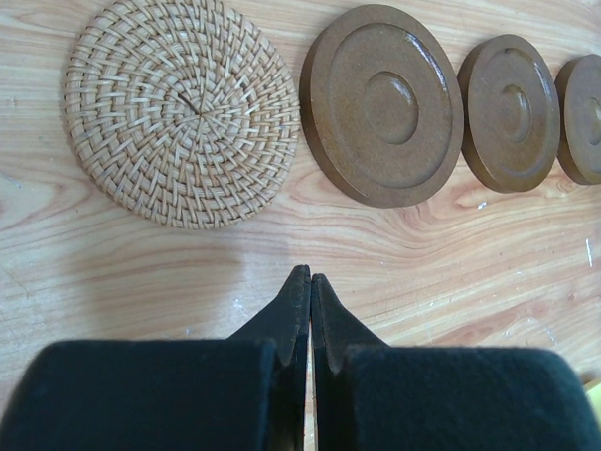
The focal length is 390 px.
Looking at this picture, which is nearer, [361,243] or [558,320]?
[361,243]

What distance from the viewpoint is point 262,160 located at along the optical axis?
0.181 m

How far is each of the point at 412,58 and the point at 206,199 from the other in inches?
5.66

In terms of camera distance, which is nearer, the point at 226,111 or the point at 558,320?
the point at 226,111

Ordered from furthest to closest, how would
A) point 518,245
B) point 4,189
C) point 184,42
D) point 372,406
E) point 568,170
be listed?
point 568,170 > point 518,245 > point 184,42 > point 4,189 > point 372,406

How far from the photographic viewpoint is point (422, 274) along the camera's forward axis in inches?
9.36

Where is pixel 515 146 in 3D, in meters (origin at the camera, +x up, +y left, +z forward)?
(0.056, -0.152, 0.269)

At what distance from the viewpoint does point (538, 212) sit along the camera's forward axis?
0.298 m

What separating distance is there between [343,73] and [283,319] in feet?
0.483

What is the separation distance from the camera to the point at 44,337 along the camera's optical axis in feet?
0.476

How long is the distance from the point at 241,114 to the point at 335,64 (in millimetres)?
57

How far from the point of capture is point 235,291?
0.181 metres

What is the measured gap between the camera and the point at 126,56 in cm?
15.3

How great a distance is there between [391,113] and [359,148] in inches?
1.31

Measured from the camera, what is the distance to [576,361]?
32.7 cm

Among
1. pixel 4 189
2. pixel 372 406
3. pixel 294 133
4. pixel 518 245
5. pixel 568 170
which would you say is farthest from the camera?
pixel 568 170

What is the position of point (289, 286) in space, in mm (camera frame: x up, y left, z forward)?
(-19, 3, 122)

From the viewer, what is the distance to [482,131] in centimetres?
25.0

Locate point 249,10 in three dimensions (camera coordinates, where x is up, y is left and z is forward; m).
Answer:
(0.101, 0.024, 0.184)

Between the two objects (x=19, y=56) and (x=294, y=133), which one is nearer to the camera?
(x=19, y=56)

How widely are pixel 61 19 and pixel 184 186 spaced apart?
0.247 ft

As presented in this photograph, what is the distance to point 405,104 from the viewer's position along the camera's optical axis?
0.726ft

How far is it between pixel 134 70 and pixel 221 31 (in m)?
0.042
